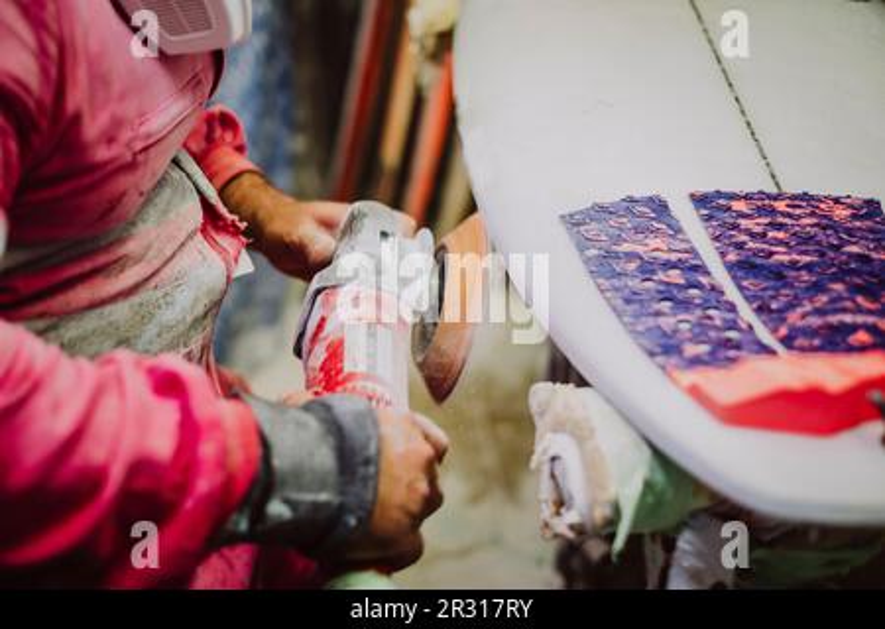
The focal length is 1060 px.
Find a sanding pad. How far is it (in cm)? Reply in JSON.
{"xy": [453, 307], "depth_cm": 97.4}
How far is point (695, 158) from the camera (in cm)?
96.3
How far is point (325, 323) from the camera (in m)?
0.943
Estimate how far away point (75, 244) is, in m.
0.810
